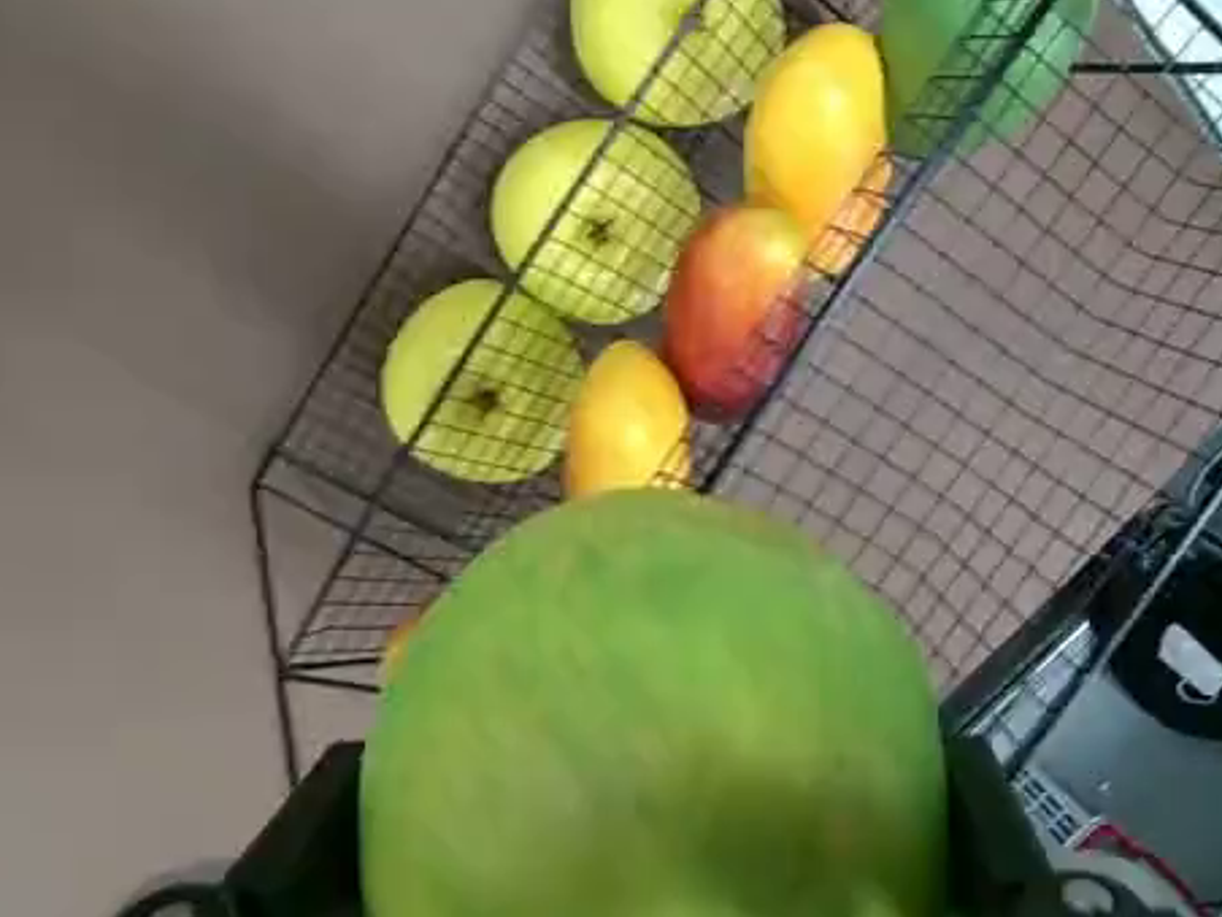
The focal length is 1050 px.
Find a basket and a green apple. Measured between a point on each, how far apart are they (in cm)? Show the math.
Basket: at (1104, 274), depth ≈ 72.0 cm
Green apple: at (604, 261), depth ≈ 54.1 cm
Difference across the image ≈ 32.4 cm
Depth difference = 72.0 − 54.1 = 17.9 cm
Distance = √(difference across the image² + depth difference²) = √(32.4² + 17.9²) = 37.0 cm
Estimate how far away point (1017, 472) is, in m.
0.74
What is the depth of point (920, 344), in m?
0.70
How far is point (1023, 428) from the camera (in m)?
0.74
